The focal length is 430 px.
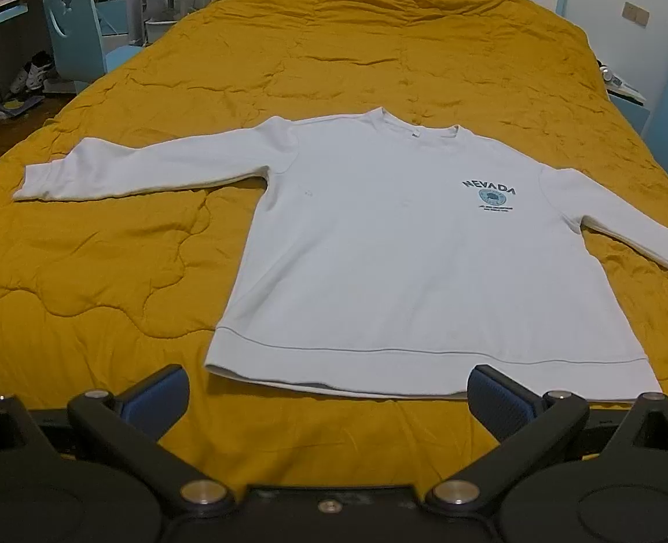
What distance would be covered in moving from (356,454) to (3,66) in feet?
9.35

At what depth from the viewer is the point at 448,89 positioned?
39.47 inches

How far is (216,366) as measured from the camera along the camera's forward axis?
13.17 inches

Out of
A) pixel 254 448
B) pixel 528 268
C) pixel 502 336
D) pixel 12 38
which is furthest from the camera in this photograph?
pixel 12 38

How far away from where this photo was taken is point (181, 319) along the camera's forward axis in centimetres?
39.2

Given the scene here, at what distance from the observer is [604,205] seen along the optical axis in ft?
2.12

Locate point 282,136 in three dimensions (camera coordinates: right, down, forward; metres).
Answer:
(-0.087, -0.226, 0.699)

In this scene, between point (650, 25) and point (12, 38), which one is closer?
point (650, 25)

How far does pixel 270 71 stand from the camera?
38.39 inches

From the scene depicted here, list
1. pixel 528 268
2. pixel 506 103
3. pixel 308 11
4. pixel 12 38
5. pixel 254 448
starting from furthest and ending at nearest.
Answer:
pixel 12 38 > pixel 308 11 > pixel 506 103 > pixel 528 268 > pixel 254 448

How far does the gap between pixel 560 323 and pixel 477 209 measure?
9.11 inches

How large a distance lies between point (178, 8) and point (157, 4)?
0.11 m

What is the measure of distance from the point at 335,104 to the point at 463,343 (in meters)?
0.61

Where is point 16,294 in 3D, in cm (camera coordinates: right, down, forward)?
(-33.2, 2.6, 36.4)

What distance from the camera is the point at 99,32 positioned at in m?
1.01

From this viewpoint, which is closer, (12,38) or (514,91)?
(514,91)

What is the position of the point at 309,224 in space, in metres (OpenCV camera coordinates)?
(-0.031, -0.058, 0.538)

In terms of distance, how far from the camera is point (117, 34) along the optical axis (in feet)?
5.20

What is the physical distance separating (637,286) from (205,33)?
1.27 metres

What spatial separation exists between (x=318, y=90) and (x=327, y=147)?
288 mm

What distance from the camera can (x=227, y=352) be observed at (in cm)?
35.0

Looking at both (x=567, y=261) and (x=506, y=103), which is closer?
(x=567, y=261)

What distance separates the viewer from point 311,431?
329 millimetres
